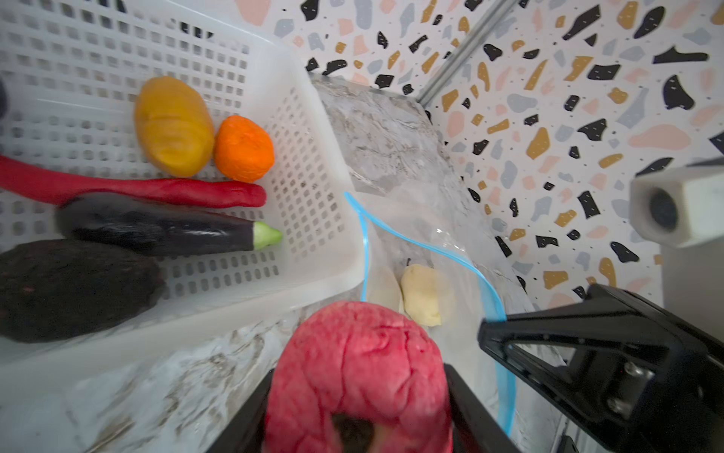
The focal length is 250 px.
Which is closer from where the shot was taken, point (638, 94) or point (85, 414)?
point (85, 414)

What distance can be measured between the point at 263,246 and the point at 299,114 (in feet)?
0.441

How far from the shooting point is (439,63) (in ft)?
2.123

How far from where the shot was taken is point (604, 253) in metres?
0.534

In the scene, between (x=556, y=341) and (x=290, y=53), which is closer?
(x=556, y=341)

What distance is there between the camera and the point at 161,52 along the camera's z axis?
0.233 m

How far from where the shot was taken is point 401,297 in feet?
1.172

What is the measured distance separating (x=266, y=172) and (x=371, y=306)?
0.239m

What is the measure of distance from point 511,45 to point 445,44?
0.145 meters

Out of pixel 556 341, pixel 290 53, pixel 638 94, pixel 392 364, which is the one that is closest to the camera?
pixel 392 364

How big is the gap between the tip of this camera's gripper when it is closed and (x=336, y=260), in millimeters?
140

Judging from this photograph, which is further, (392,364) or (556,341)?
(556,341)

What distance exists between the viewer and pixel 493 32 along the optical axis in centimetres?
59.3

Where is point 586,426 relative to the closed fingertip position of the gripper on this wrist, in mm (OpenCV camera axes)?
(125, 44, 43)

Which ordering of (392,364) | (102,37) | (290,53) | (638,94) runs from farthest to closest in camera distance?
(638,94), (290,53), (102,37), (392,364)

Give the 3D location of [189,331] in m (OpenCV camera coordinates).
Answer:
(-0.088, 0.046, 0.133)

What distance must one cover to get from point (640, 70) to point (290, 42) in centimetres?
62.5

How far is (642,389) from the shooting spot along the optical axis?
123mm

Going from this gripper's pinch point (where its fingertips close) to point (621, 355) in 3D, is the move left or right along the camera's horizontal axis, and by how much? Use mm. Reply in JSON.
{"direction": "right", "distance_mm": 132}

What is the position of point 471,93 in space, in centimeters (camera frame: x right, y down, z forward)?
(29.3, -34.4, 64.9)

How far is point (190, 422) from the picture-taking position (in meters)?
0.193

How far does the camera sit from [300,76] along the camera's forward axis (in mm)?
268

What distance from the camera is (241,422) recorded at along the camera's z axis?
0.202 feet

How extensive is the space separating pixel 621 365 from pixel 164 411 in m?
0.291

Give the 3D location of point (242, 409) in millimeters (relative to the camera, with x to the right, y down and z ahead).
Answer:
(-30, 41, 65)

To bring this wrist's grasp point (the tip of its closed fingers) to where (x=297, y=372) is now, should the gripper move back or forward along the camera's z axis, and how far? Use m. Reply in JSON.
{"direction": "back", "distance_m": 0.025}
